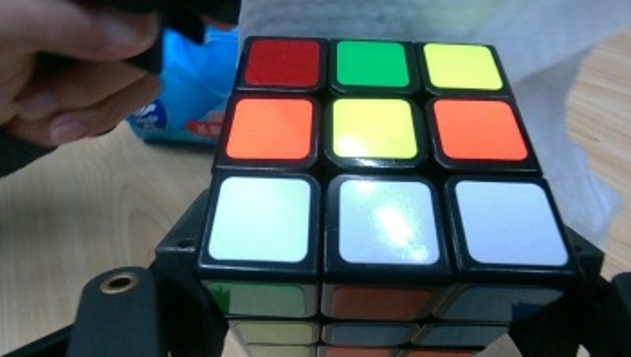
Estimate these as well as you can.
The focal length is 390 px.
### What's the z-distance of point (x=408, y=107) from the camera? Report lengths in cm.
Roughly 8.1 cm

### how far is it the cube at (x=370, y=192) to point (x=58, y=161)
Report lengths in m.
Roughly 0.307 m

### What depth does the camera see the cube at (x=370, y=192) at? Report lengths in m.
Roughly 0.069 m

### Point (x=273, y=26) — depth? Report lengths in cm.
Roughly 11.4 cm

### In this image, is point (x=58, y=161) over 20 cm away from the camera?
Yes

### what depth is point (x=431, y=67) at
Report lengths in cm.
Roughly 8.7 cm

